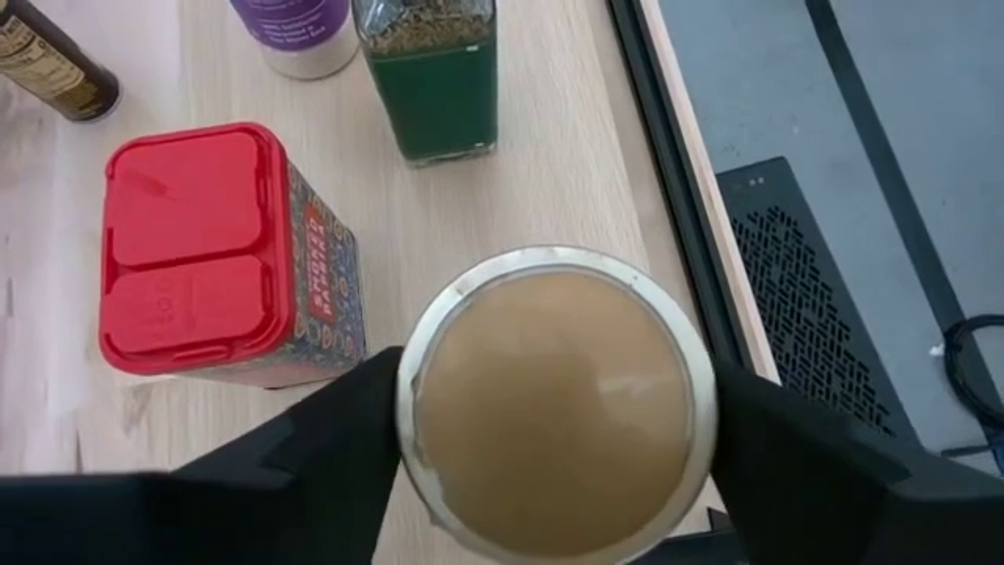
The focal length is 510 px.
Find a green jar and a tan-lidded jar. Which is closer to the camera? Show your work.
Green jar: pixel (429, 79), depth ≈ 16.6 cm
Tan-lidded jar: pixel (552, 399), depth ≈ 9.1 cm
Comparison: 9.1 < 16.6
Closer to the camera: tan-lidded jar
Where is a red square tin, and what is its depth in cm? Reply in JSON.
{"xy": [210, 258], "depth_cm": 13.0}
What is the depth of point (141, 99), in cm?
40.1
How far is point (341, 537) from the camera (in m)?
0.07
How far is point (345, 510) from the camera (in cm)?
7.6
